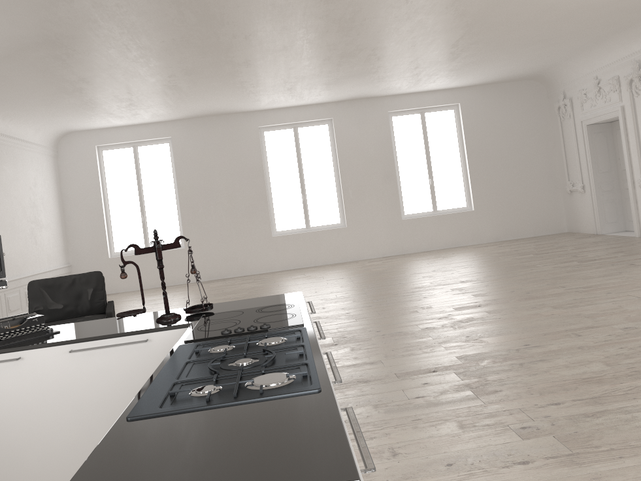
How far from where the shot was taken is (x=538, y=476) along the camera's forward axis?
9.15ft

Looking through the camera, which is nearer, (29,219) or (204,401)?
(204,401)

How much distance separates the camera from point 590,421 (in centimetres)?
331

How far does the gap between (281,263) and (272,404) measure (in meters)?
12.2

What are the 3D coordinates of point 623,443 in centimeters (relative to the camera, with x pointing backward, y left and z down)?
(-301, -153, 102)

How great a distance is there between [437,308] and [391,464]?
4.03 meters

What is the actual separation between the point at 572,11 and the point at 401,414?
7.33 m

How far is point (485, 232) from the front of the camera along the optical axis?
14041mm

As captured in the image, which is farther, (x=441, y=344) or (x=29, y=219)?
(x=29, y=219)

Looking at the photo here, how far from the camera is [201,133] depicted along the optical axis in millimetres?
13421

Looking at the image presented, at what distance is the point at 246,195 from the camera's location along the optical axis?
1356 cm

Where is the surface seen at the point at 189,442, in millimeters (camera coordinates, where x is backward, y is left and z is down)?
(-1340, 295, 454)

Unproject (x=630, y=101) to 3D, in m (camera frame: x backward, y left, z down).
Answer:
(-10.84, -5.90, -2.64)

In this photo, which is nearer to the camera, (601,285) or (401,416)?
(401,416)

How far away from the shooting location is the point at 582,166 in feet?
42.7

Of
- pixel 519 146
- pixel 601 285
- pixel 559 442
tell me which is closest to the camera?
pixel 559 442

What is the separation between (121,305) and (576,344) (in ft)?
28.2

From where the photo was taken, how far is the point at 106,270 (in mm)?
13410

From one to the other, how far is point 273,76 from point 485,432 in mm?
8182

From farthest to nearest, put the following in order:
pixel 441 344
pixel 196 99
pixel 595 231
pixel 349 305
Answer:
pixel 595 231
pixel 196 99
pixel 349 305
pixel 441 344

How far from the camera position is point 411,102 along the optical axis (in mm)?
13752

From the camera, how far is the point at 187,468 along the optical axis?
1.20 metres

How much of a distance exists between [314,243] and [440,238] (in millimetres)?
3031
